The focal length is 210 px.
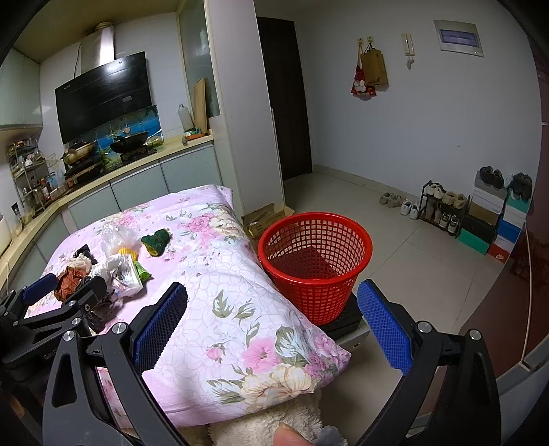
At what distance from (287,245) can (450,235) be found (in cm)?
151.8

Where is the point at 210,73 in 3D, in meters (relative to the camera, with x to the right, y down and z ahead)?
(-0.355, -0.869, 0.946)

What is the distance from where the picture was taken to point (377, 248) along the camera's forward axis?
1.260m

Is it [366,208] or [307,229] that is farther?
[366,208]

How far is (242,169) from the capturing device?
1214 millimetres

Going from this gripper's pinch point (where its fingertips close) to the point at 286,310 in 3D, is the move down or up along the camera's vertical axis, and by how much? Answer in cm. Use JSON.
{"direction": "down", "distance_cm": 7.1}

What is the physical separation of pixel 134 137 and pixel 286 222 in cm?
131.3

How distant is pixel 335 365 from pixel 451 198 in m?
1.570

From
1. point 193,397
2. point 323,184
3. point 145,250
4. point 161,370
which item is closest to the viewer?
point 193,397

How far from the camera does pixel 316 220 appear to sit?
0.454 m

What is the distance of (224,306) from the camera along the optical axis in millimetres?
254

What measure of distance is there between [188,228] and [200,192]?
0.225m

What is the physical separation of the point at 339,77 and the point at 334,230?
2013 millimetres

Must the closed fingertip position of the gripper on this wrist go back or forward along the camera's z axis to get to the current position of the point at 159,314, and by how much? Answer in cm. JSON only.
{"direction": "back", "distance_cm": 5.2}

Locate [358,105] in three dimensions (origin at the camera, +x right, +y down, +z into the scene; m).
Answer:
(0.834, -1.163, 1.689)

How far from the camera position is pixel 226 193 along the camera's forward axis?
685mm

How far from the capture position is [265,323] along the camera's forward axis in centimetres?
23.0

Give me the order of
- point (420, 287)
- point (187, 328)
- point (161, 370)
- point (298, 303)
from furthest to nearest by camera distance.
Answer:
point (420, 287) → point (298, 303) → point (187, 328) → point (161, 370)

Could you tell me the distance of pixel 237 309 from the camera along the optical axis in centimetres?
24.9

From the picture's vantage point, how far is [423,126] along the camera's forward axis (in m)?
1.251

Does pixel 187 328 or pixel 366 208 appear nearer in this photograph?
pixel 187 328

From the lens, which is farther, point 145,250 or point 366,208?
point 366,208

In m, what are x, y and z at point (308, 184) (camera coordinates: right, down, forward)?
(0.393, -0.454, 2.291)

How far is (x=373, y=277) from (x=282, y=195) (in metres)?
0.799

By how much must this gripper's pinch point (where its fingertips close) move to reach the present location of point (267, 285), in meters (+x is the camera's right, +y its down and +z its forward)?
(-0.008, 0.048, 0.159)

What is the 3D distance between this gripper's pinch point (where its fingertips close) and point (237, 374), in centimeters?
12.9

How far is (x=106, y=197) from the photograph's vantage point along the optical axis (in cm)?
101.9
